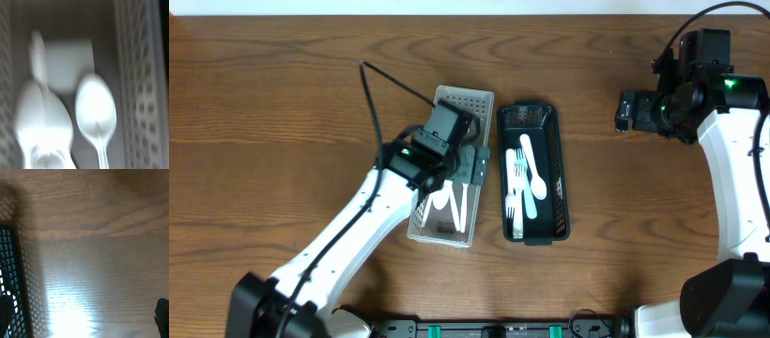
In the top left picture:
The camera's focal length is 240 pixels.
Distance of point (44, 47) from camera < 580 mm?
yes
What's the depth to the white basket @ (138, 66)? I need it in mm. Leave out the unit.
243
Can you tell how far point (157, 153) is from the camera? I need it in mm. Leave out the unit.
238
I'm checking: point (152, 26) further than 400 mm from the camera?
no
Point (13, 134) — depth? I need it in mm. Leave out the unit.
235
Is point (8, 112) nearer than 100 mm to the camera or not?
no
